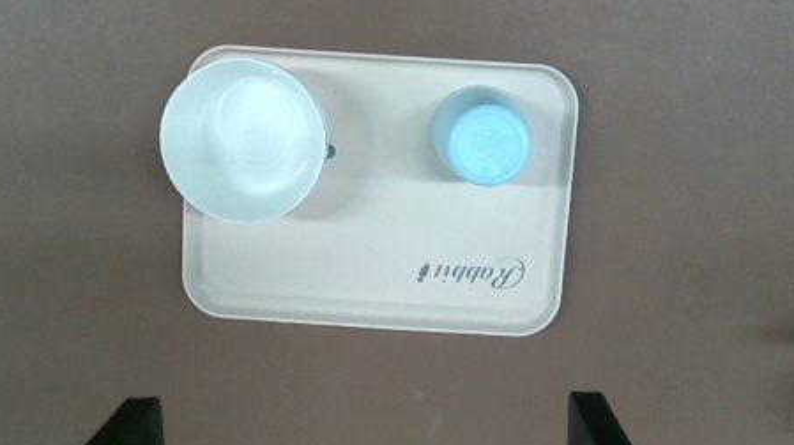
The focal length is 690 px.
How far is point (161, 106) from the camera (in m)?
0.55
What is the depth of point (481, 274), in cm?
56.0
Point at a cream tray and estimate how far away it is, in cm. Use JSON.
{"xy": [374, 292], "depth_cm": 56.2}
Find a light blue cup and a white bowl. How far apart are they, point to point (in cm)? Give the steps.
Light blue cup: at (483, 138), depth ≈ 44.7 cm
White bowl: at (244, 138), depth ≈ 53.2 cm
Difference across the image ≈ 17.6 cm
Depth difference = 53.2 - 44.7 = 8.5 cm
Straight-line distance = √(difference across the image² + depth difference²) = √(17.6² + 8.5²) = 19.5 cm
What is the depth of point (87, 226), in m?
0.56
